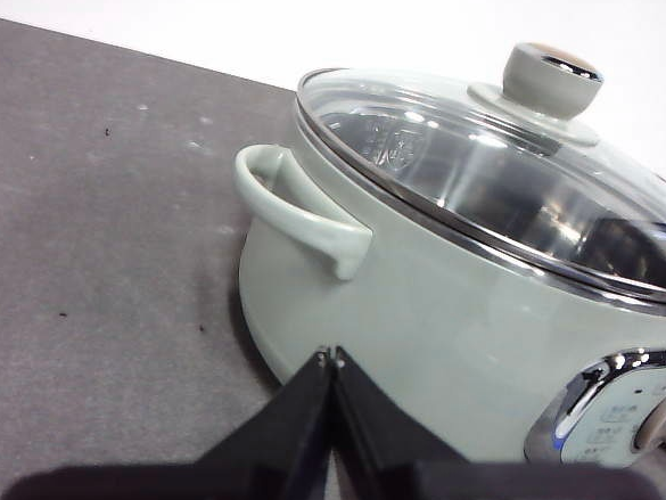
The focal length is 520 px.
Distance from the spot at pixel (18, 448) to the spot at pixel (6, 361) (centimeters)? 5.0cm
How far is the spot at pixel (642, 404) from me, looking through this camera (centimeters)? 21.7cm
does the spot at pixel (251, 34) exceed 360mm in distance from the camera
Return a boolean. True
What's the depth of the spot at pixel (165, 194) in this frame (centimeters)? 41.4cm
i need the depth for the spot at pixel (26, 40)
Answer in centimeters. 59.2cm
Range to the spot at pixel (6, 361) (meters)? 0.246m
